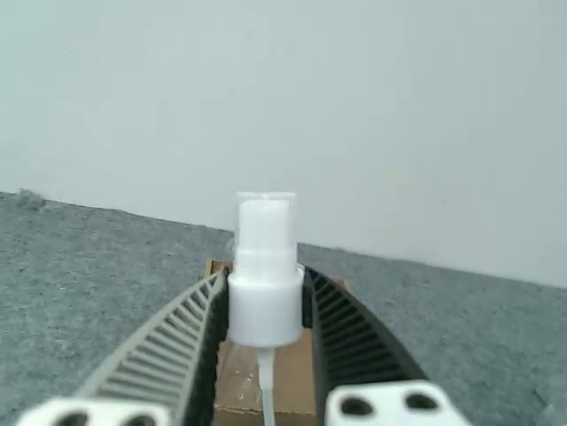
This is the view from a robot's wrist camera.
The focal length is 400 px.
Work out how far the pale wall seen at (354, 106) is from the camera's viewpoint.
Around 49 cm.

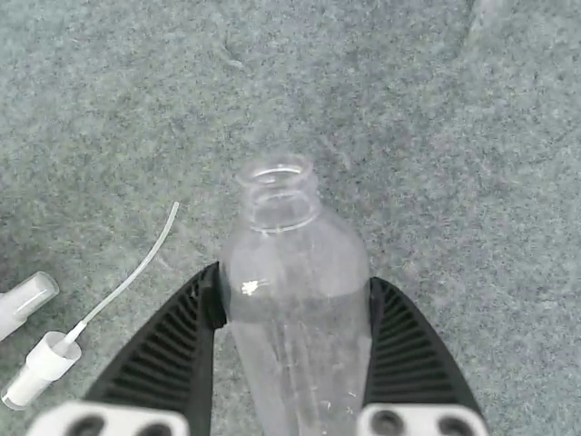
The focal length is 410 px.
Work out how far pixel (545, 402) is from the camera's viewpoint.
Around 24 cm.

